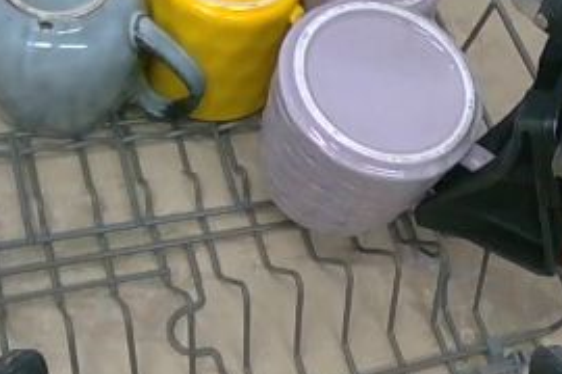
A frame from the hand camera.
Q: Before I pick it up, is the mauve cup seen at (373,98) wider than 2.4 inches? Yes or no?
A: yes
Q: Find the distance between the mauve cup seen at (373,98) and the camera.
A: 15.2 inches
